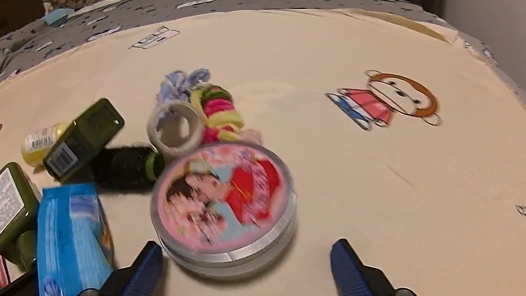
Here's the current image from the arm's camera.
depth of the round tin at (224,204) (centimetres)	11
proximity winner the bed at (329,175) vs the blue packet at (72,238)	blue packet
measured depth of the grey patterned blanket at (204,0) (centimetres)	51
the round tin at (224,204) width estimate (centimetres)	6
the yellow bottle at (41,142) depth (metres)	0.16
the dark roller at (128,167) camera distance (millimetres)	143
